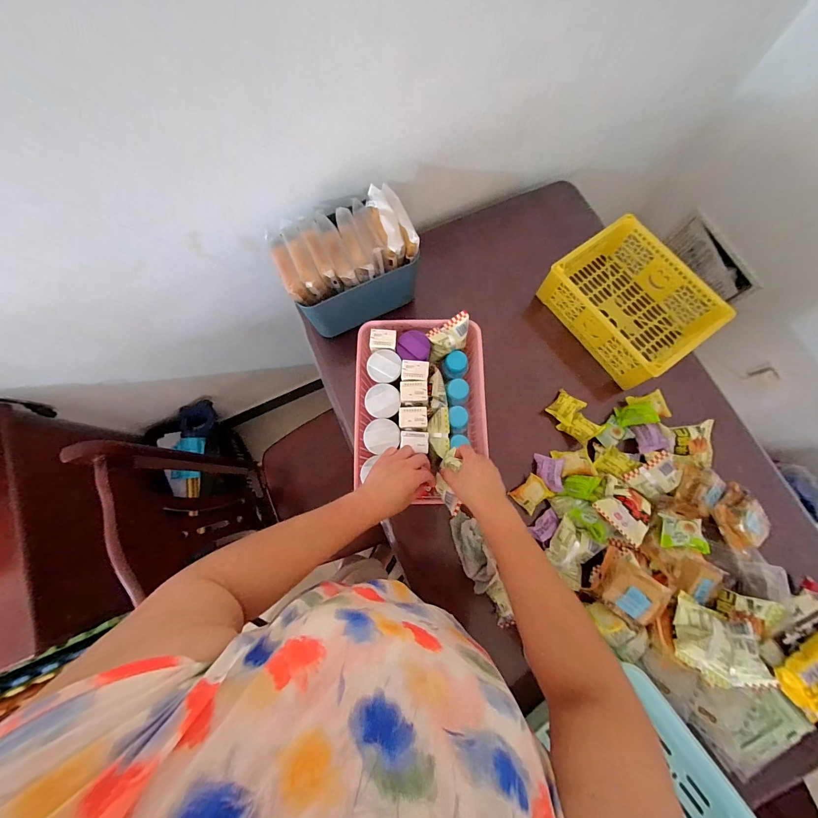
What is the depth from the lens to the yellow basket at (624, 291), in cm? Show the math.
Edges: (582, 243), (686, 356)
Real size across the view ≈ 33.3 cm
Size in the image = √((686 − 582)² + (356 − 243)²) = 154 px
Focal length ≈ 340 px
Depth = focal length × real size ÷ size in the image = 340 × 33.3 ÷ 154 = 73.5 cm
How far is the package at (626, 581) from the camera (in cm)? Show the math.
Edges: (600, 564), (662, 612)
Real size across the view ≈ 13.6 cm
Size in the image = √((662 − 600)² + (612 − 564)²) = 78 px
Depth = focal length × real size ÷ size in the image = 340 × 13.6 ÷ 78 = 59.3 cm
